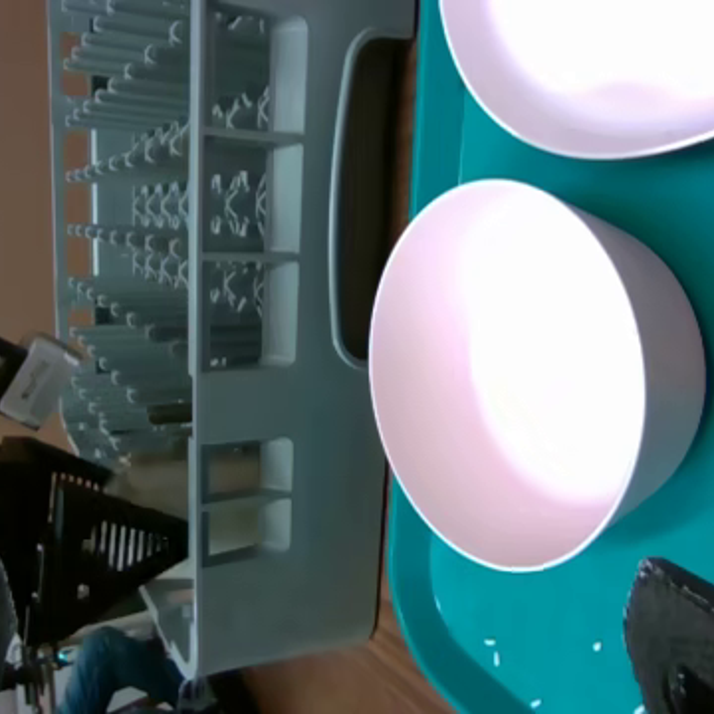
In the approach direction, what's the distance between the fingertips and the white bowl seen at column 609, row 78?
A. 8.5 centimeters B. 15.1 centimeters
B.
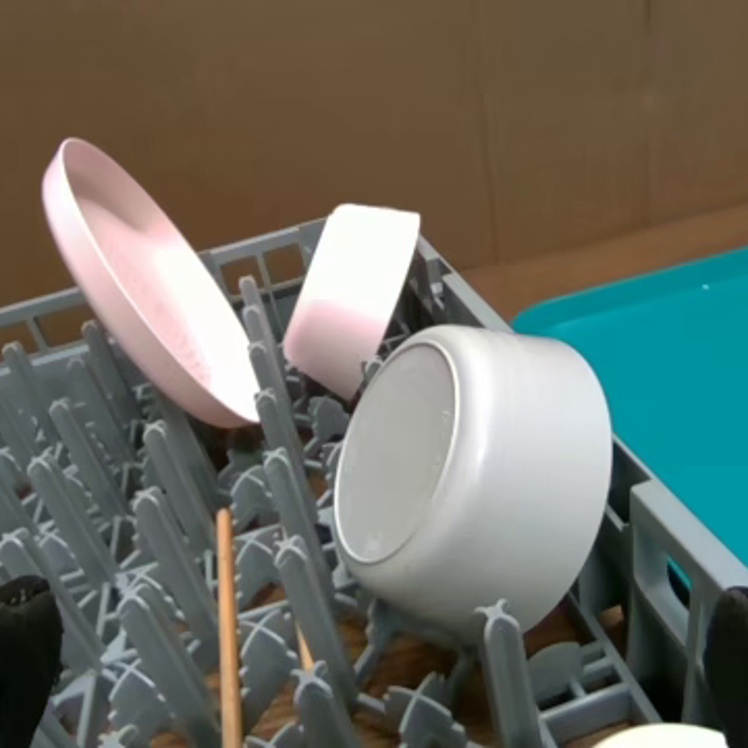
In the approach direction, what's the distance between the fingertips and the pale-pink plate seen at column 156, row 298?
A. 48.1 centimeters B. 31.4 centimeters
B.
